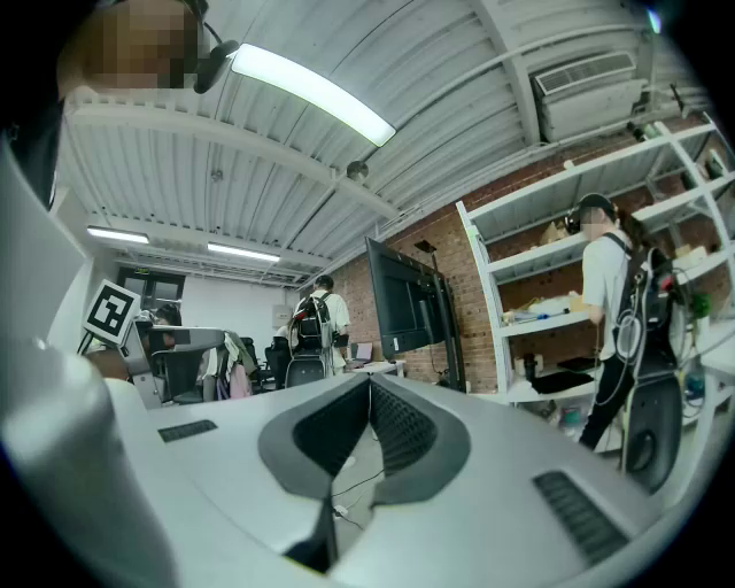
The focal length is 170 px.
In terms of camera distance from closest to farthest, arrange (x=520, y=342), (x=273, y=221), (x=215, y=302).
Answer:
(x=520, y=342)
(x=273, y=221)
(x=215, y=302)

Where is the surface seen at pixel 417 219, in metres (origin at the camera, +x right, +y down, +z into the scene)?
(0.639, -0.935, 2.155)

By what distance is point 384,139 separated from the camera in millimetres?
1077

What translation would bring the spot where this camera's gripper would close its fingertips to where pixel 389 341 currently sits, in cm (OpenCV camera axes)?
(11.1, 20.4, 73.9)

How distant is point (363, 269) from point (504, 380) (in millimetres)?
2457

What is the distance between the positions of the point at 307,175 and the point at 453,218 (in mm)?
1675

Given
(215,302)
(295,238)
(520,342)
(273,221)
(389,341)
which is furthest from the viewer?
(215,302)

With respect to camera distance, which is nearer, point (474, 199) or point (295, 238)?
point (474, 199)

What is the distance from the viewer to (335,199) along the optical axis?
215.9 cm

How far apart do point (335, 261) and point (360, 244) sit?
2.482 feet

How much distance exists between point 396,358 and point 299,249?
2.725 metres

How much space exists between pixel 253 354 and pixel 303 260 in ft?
7.232

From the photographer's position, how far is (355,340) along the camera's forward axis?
2.844 meters

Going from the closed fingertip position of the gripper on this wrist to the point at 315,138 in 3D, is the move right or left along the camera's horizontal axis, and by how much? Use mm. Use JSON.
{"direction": "left", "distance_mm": 505}

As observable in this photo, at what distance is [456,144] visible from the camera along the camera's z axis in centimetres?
140.4

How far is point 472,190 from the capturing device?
1647 millimetres

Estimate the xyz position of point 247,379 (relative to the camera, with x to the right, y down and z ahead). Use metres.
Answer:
(-1.072, 0.786, 1.246)

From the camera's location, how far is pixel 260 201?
190.7 cm

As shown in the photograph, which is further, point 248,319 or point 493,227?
point 248,319

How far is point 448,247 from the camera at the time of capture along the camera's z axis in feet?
6.068

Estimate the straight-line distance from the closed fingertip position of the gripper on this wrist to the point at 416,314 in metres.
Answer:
1.034

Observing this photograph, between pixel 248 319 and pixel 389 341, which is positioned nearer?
pixel 389 341

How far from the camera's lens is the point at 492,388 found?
1.349 m

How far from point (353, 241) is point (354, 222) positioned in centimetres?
59.6

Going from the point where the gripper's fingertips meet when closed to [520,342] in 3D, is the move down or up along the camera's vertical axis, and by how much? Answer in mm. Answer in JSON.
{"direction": "down", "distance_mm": 416}

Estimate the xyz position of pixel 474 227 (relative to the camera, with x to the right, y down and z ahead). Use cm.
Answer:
(74.4, -44.1, 107.2)

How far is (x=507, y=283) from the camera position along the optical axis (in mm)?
1366
